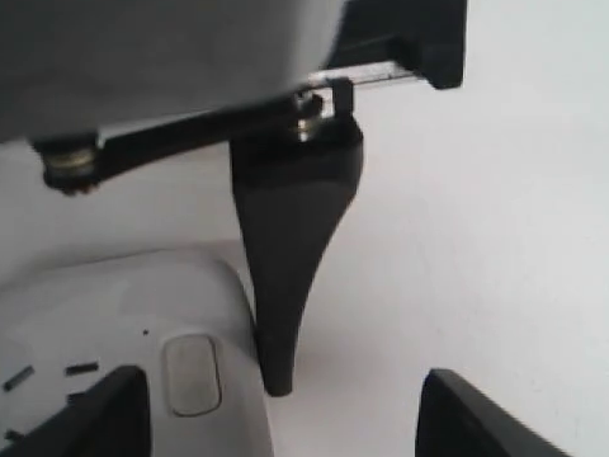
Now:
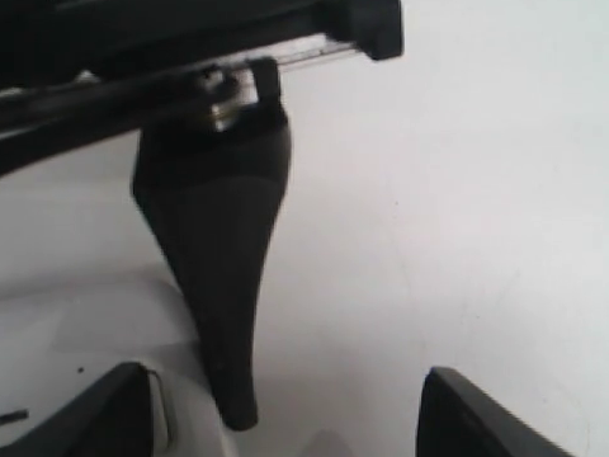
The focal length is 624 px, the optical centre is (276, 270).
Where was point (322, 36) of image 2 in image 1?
[392, 63]
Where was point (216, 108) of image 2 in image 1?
[302, 122]
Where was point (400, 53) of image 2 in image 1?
[459, 85]
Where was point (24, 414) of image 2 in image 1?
[95, 366]
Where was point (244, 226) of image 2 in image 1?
[315, 223]
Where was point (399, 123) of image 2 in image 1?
[431, 132]
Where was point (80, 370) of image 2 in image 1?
[145, 332]
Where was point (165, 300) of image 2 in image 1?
[220, 277]
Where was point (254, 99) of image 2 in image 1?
[331, 113]
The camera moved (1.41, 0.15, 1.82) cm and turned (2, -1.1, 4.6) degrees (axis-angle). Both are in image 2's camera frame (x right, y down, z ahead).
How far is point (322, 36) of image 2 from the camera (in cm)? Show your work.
Same point in image 1: (392, 63)
Lens distortion: small
With the camera's turn undone = (392, 63) rotated by (-2, 1.1, -4.6) degrees = (387, 77)
Parallax in x = 387 - 322 = 65 px
Pixels from centre = 387 - 276 = 111 px
Depth = (focal length * move right - pixels from centre * move ahead) / parallax = (624 * 1.41 - 111 * 1.82) / 65 = (879.84 - 202.02) / 65 = 677.82 / 65 = 10.4 cm
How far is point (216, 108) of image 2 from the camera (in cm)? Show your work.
Same point in image 1: (302, 122)
Lens distortion: small
With the camera's turn undone = (302, 122) rotated by (-2, 1.1, -4.6) degrees = (303, 143)
Parallax in x = 303 - 216 = 87 px
Pixels from centre = 303 - 276 = 27 px
Depth = (focal length * move right - pixels from centre * move ahead) / parallax = (624 * 1.41 - 27 * 1.82) / 87 = (879.84 - 49.14) / 87 = 830.7 / 87 = 9.5 cm
